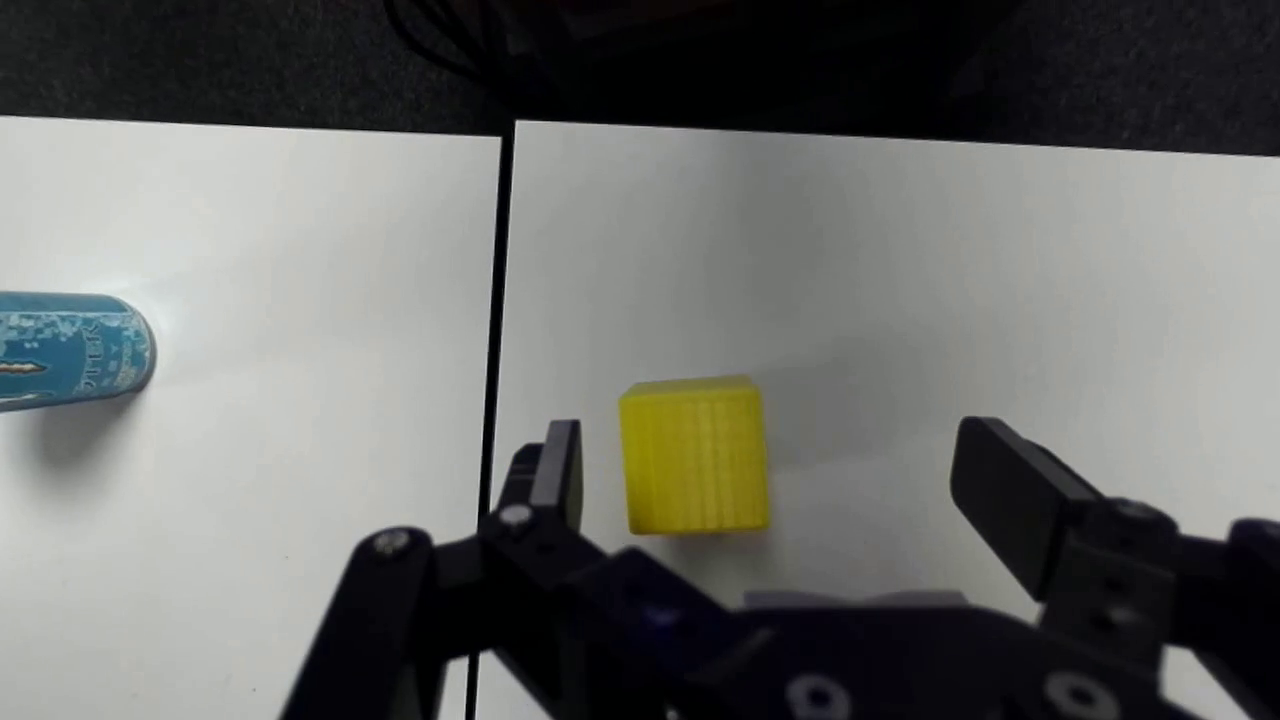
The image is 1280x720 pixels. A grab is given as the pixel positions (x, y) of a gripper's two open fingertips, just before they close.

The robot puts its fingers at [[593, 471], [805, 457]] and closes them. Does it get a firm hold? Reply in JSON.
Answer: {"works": true}

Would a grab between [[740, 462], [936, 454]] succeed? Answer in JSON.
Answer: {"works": false, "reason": "finger_hits_object"}

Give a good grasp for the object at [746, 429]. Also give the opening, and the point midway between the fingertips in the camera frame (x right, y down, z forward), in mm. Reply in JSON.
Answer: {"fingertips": [[605, 452], [791, 441]], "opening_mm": 70, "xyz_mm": [25, 33, 259]}

